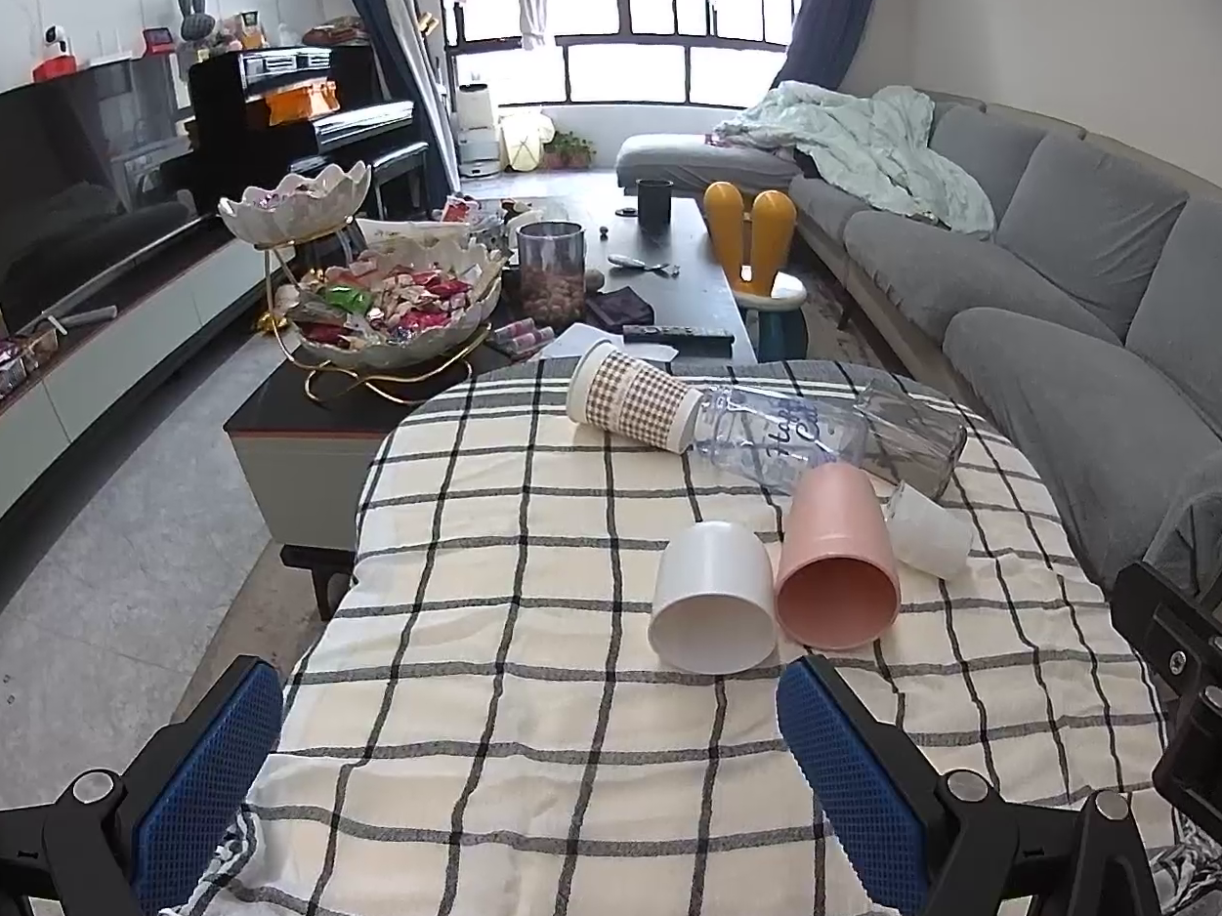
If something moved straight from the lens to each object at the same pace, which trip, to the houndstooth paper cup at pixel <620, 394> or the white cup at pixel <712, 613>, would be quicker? The white cup.
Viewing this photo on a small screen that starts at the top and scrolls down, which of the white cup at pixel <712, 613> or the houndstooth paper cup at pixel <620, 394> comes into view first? The houndstooth paper cup.
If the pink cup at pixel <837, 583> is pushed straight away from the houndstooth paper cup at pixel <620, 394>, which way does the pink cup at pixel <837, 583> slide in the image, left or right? Right.
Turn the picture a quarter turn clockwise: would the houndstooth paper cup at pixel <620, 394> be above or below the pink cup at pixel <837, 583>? Above.
